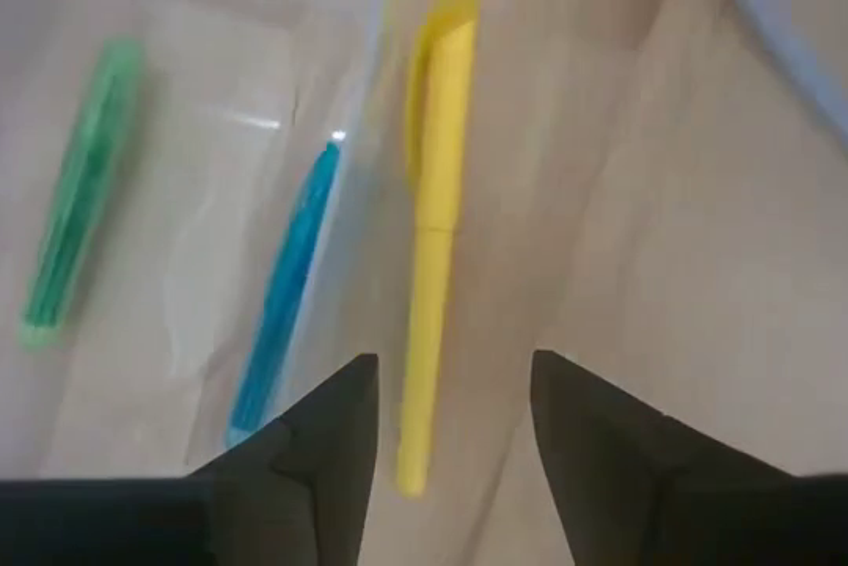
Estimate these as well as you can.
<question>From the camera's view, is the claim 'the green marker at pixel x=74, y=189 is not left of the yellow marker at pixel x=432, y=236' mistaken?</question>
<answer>yes</answer>
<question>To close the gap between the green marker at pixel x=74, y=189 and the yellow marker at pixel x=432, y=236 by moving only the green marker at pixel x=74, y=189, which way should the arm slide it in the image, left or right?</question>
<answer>right</answer>
